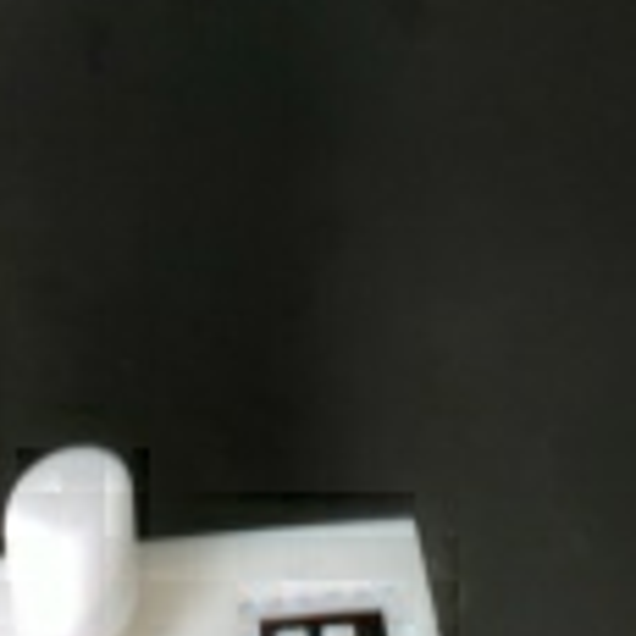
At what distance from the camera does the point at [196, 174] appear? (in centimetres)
About 19.0 cm.

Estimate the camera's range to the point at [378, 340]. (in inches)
7.9 in.

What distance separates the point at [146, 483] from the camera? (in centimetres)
It's about 20.5 cm away.

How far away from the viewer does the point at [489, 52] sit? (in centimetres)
It's roughly 18.9 cm from the lens.

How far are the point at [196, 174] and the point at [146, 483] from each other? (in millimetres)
I get 45 mm.

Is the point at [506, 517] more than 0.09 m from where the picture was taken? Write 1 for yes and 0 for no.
1

